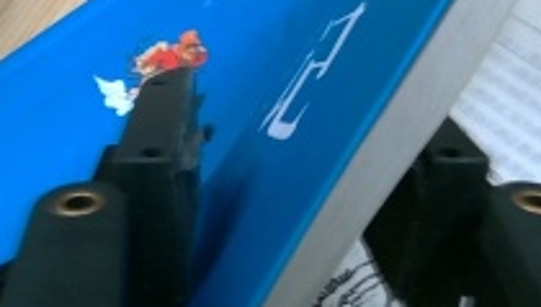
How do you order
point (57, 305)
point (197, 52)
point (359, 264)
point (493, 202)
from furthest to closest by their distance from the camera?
point (197, 52)
point (359, 264)
point (493, 202)
point (57, 305)

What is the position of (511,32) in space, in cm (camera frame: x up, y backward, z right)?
(4.2, -19.5, 8.3)

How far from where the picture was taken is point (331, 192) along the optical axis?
0.280 feet

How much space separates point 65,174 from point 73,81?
0.041m

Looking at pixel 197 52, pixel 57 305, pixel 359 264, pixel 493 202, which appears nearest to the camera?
pixel 57 305

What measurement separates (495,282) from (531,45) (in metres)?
0.138

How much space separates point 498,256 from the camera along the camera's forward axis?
0.239ft

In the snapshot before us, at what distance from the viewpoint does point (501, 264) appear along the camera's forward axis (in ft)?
0.237

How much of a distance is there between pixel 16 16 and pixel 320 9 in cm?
13.2

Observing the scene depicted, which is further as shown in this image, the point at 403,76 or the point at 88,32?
the point at 88,32

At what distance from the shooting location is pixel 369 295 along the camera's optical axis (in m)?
0.159

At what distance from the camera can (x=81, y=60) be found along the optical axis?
0.672 ft

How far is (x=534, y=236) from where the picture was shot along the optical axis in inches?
2.81

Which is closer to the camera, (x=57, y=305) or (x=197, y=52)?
(x=57, y=305)

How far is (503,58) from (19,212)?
166 millimetres

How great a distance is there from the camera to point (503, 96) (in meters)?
0.184

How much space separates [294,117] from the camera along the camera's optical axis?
0.344ft

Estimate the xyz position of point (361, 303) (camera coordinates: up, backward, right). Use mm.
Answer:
(-41, -158, 25)

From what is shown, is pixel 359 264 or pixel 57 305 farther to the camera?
pixel 359 264

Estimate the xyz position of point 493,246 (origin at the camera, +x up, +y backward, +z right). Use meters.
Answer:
(-0.012, -0.075, 0.029)

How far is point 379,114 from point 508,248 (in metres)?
0.023

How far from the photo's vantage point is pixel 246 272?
0.269ft

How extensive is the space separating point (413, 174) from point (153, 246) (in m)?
0.040
